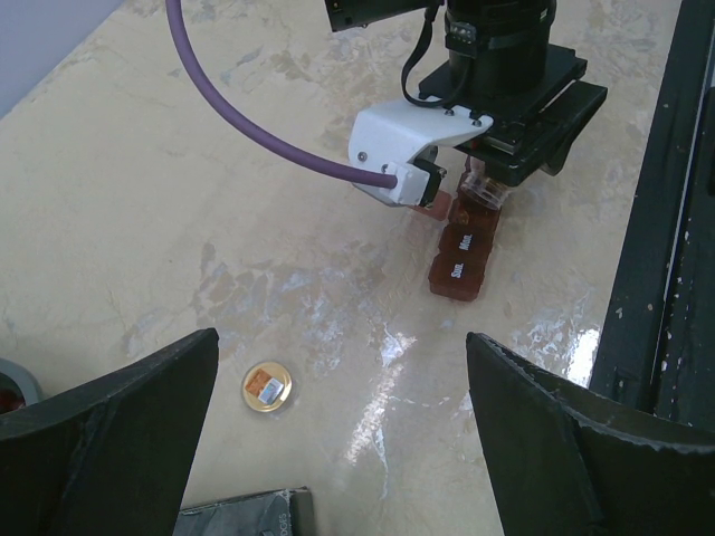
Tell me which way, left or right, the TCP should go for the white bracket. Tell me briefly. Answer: Right.
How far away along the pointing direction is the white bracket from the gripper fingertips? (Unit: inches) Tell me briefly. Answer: About 5.3 in along the axis.
